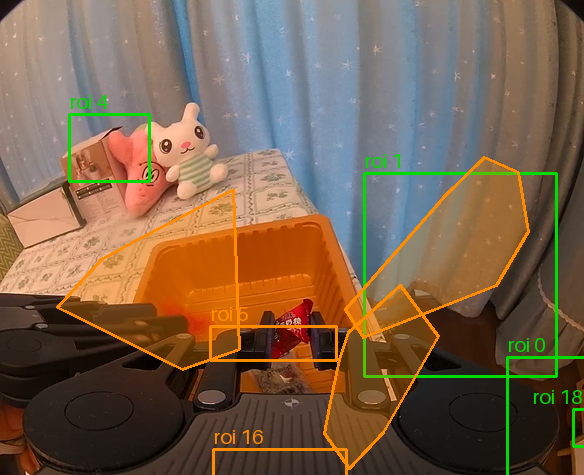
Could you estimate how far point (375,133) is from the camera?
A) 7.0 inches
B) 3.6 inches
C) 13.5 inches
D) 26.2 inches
D) 26.2 inches
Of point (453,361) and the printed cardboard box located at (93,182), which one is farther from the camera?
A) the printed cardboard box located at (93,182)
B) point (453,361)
A) the printed cardboard box located at (93,182)
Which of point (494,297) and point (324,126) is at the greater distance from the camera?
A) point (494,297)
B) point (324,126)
A) point (494,297)
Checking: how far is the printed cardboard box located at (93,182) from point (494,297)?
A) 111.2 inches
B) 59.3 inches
B) 59.3 inches
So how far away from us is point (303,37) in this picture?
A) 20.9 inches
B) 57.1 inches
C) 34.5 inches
A) 20.9 inches
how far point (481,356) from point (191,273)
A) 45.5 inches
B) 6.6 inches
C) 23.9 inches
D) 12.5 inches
A) 45.5 inches
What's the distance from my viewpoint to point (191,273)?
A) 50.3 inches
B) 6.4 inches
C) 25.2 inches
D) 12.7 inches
D) 12.7 inches
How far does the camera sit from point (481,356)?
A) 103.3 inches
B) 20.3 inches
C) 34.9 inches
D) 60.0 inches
C) 34.9 inches
